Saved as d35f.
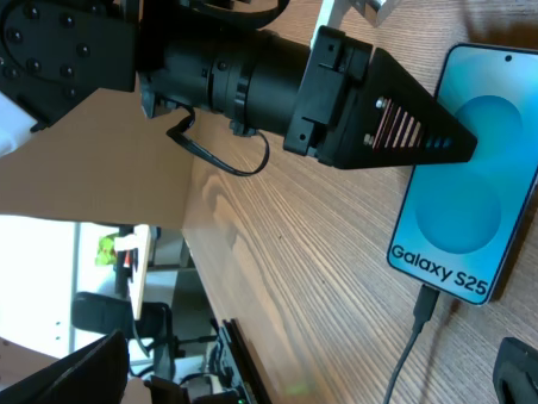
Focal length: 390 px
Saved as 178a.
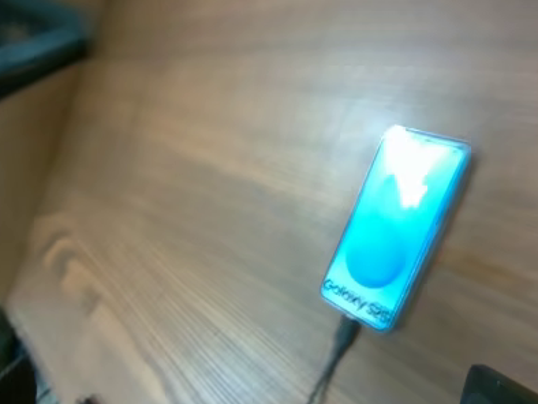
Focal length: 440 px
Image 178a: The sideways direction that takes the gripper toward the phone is right.
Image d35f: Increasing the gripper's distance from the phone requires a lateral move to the left.
